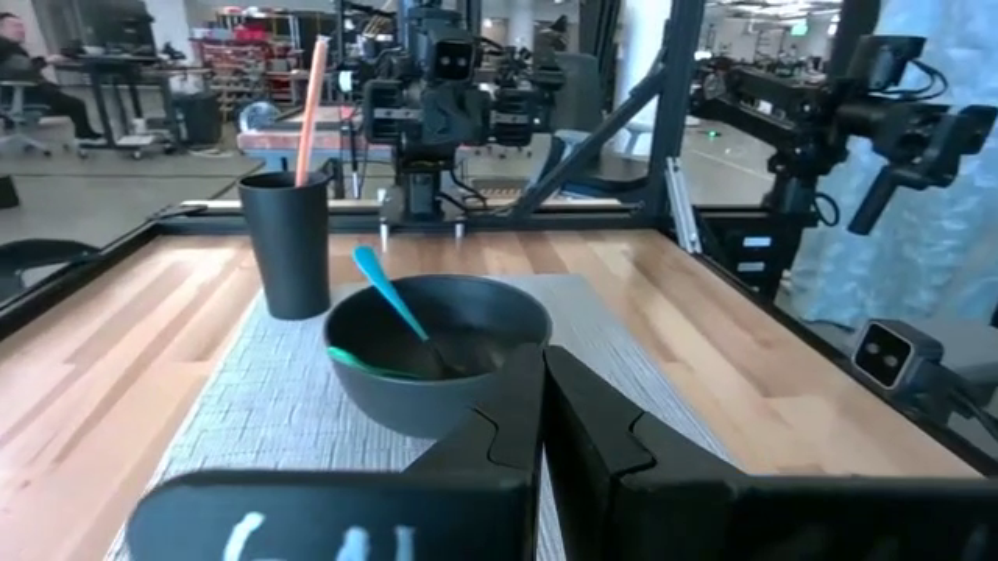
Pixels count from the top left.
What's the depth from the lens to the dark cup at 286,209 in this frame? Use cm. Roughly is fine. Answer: Approx. 44 centimetres.
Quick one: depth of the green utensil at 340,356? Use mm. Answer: Approx. 293 millimetres.
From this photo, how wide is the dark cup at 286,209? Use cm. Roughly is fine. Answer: Approx. 6 centimetres.
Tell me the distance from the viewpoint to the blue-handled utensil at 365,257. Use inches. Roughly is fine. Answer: Approx. 15 inches.
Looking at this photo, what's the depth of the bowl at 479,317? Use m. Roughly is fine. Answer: Approx. 0.41 metres.
